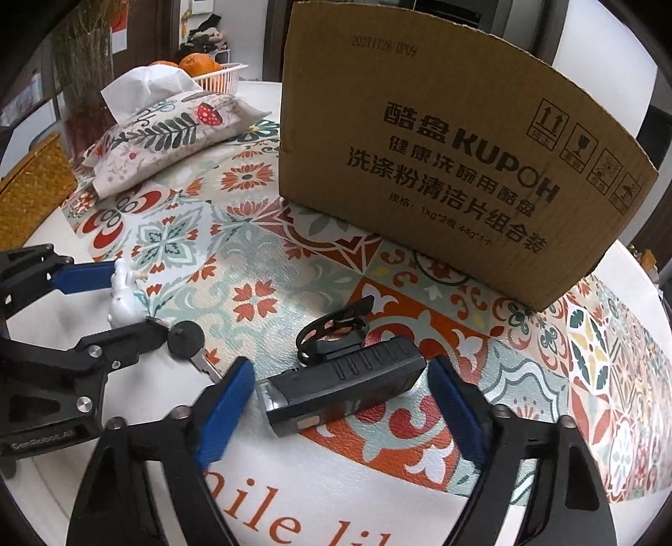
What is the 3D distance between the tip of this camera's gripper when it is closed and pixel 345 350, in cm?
2.3

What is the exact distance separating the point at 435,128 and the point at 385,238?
90 mm

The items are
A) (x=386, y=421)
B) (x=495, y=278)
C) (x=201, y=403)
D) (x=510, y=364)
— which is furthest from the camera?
(x=495, y=278)

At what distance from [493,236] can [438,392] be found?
0.325ft

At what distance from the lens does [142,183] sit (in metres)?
0.195

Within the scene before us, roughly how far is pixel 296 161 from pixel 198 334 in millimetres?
124

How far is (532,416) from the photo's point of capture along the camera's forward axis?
115 mm

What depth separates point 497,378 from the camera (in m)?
0.129

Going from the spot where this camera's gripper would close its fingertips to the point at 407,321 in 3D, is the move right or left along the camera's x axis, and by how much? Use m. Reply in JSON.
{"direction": "right", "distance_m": 0.038}

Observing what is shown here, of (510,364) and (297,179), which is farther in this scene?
(297,179)

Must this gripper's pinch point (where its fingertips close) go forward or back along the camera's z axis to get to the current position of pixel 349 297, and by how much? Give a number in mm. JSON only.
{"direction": "forward", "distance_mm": 20}

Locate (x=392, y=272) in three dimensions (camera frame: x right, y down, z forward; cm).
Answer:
(3.4, -1.1, 16.5)

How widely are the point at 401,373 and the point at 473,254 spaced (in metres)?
0.100

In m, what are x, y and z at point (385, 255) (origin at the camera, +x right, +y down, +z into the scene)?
(0.031, -0.023, 0.173)

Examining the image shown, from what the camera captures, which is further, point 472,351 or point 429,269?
point 429,269

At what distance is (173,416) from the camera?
65 millimetres

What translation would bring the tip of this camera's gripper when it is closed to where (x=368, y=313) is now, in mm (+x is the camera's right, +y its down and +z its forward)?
(15, -23, 15)

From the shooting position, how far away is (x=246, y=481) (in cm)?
8.6

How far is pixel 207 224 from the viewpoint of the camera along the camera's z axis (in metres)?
0.170

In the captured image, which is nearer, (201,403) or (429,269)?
(201,403)

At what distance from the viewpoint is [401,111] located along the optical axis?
10.6cm

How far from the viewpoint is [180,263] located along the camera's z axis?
0.147 metres

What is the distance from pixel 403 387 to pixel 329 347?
0.038m

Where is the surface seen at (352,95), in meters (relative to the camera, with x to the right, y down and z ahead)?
(0.006, -0.102, 0.108)

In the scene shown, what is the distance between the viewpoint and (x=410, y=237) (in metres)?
0.168

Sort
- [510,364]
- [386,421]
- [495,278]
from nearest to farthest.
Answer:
[386,421]
[510,364]
[495,278]
